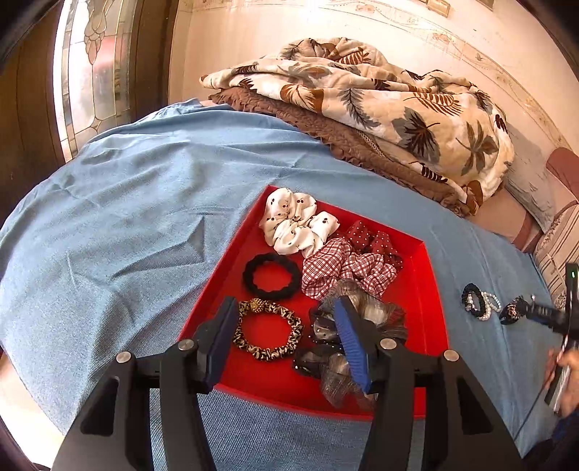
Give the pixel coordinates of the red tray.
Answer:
(429, 290)

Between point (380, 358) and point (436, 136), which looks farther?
point (436, 136)

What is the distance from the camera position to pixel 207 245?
23.4 centimetres

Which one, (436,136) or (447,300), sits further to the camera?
(436,136)

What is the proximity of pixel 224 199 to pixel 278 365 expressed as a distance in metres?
0.227

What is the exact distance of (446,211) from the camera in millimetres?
472

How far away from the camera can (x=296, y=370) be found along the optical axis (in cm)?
15.9

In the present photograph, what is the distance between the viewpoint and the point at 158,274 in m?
0.191

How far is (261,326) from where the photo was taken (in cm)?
18.0

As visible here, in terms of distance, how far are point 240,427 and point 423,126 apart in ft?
1.971

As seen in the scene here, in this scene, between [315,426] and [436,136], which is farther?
[436,136]

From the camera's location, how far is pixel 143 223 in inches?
9.11

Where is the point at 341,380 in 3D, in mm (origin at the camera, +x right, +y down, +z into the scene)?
(33, 85, 115)

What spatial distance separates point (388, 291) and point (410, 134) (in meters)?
0.385

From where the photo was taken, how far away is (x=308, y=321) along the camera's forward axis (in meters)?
0.194

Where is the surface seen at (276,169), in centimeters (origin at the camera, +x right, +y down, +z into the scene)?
(-2.1, -13.1, 38.0)

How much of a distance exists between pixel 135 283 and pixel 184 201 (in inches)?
5.45

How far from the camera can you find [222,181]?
1.069 ft
